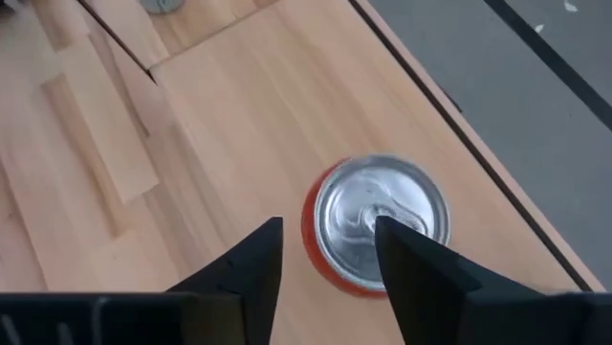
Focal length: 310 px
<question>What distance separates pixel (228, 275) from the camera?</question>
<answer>I'd estimate 6.5 cm.</answer>
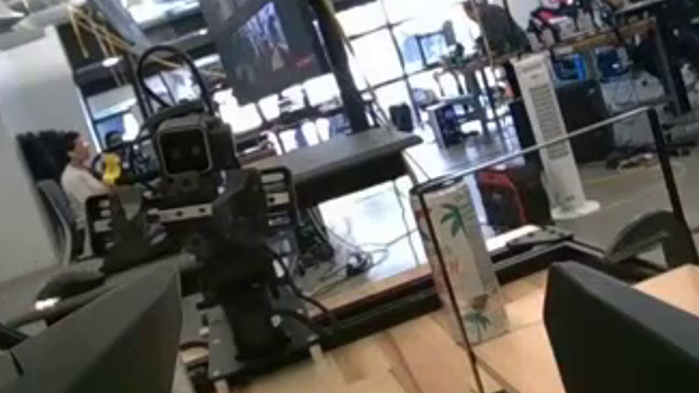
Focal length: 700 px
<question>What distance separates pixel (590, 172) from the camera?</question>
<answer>I'd estimate 469.8 cm.</answer>
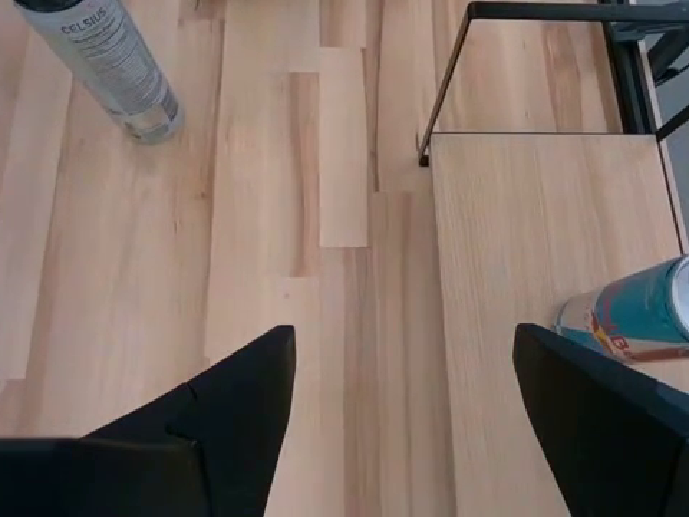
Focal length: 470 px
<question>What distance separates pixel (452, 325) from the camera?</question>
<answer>I'd estimate 34.5 cm.</answer>
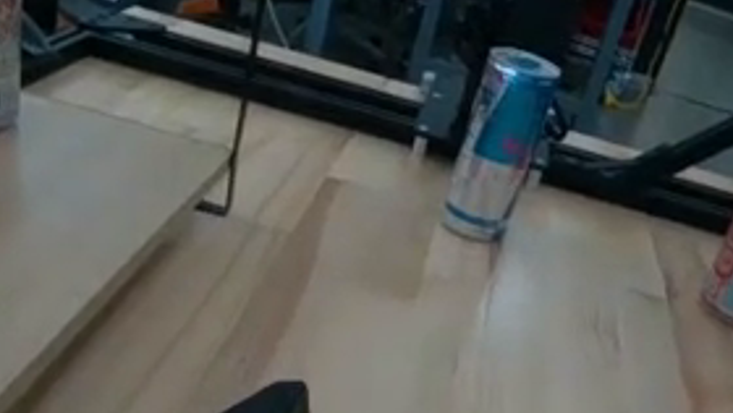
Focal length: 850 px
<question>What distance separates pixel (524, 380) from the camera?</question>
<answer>I'd estimate 48.4 cm.</answer>
